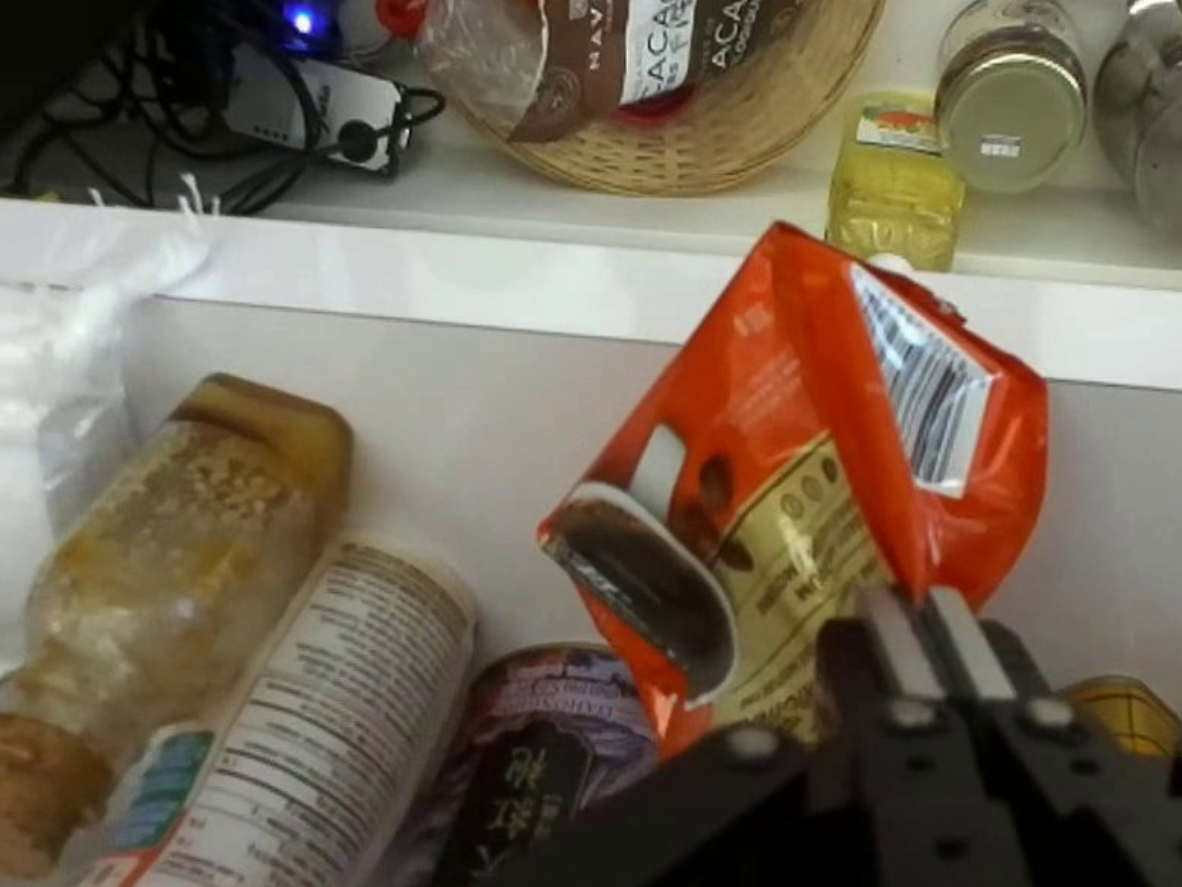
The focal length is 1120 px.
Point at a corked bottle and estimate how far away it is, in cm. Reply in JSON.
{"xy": [169, 580], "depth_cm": 22.5}
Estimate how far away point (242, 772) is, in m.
0.24
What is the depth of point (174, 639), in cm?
22.3
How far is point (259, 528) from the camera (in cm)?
24.3
